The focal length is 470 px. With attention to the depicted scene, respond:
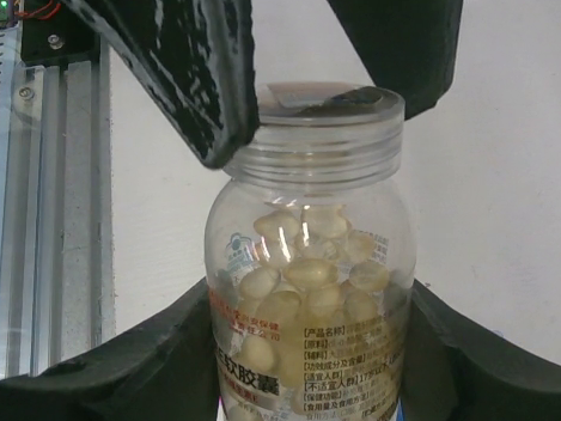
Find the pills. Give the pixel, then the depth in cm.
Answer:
(297, 279), 9.2 cm

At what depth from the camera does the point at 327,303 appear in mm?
93

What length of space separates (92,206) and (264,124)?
1.126 feet

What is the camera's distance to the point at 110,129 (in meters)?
0.417

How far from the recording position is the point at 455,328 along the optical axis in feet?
0.306

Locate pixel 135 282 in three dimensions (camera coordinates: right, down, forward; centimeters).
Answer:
(-10.9, 5.5, 35.9)

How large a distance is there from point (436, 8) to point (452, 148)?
0.952 feet

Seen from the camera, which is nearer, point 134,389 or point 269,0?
point 134,389

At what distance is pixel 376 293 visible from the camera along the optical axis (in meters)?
0.096

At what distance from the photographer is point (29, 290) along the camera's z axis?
1.215 ft

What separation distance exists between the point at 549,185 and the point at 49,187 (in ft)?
1.342

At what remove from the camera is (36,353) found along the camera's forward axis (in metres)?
0.350

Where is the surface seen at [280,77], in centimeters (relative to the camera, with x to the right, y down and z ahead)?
(0.1, -11.8, 41.7)

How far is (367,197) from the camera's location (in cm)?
9.1

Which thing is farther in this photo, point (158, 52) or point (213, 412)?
point (213, 412)

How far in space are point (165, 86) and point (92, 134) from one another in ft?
1.224

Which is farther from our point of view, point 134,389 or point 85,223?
point 85,223

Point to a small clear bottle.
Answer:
(309, 343)

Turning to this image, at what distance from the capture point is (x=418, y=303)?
11.1 cm
